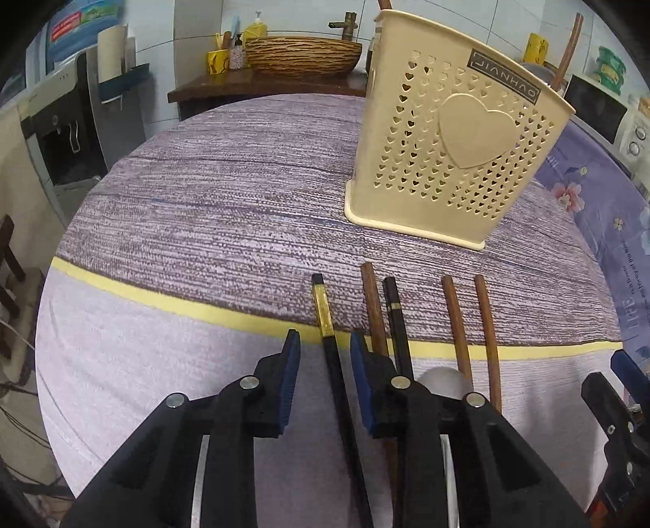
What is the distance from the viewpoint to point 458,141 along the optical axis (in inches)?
4.70

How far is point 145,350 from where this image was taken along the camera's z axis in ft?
0.359

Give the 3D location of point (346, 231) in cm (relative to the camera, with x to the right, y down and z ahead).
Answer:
(1.6, -3.1, 18.2)

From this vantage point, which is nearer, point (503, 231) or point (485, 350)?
point (485, 350)

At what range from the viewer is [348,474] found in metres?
0.089

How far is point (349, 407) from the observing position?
110 mm

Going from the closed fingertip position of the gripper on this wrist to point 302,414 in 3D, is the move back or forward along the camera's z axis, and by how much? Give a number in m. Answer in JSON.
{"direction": "back", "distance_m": 0.024}

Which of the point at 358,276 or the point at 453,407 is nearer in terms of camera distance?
the point at 453,407

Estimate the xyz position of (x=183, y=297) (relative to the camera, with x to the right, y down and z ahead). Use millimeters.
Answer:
(-86, 15, 133)

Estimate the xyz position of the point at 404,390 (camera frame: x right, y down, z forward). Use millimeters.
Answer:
(26, 39, 73)

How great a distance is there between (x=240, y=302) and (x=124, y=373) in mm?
86

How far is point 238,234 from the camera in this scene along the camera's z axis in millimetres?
167

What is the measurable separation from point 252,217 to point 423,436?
0.173 m

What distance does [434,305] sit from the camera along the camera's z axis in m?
0.152

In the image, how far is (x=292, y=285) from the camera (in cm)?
14.9

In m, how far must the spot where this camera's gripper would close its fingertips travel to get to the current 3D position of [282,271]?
0.050

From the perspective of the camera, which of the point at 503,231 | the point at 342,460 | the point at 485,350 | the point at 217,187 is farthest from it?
the point at 503,231

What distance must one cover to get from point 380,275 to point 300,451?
11.6cm

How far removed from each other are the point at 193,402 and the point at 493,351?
16.8cm

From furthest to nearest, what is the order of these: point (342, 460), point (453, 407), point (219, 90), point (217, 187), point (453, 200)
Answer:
point (219, 90)
point (217, 187)
point (453, 200)
point (342, 460)
point (453, 407)

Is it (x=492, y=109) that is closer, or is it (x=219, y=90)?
(x=492, y=109)

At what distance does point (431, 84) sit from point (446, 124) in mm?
26

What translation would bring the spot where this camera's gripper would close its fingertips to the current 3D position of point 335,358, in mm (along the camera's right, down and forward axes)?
(5, 9, -9)

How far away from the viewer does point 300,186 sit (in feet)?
0.682

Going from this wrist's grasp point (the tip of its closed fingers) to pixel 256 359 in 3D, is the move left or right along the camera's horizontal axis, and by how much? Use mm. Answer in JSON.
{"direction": "left", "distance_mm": 35}

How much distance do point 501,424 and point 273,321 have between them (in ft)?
0.388

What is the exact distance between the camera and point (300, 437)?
0.325ft
